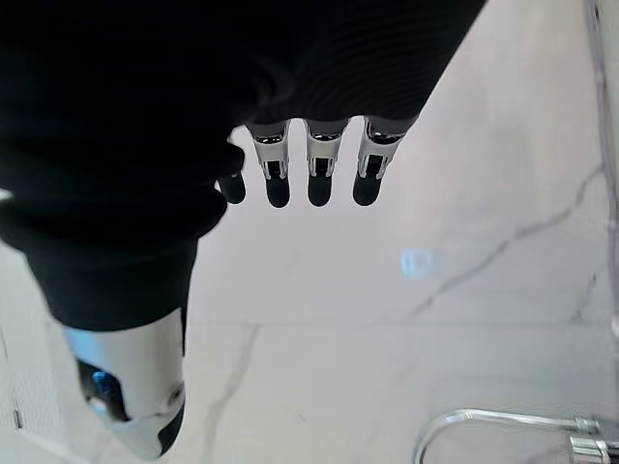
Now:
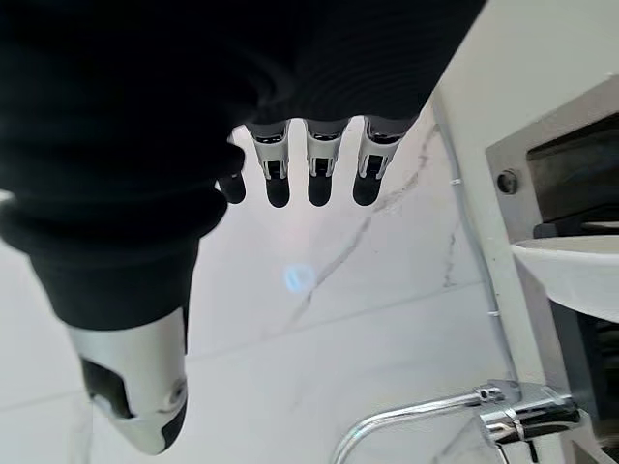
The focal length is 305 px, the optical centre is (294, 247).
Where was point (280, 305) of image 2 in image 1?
[406, 297]
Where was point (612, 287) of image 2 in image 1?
out of view
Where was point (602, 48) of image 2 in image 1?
out of view
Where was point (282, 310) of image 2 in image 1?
[407, 301]
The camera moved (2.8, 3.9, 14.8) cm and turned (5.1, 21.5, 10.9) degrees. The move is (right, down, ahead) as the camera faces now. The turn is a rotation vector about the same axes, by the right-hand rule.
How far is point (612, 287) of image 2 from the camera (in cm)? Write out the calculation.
Match in image 1: out of view, so can't triangulate
Depth by eye ~ 14.5 cm
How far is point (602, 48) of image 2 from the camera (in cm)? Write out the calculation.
Match in image 1: out of view, so can't triangulate
Depth by eye ~ 23.4 cm
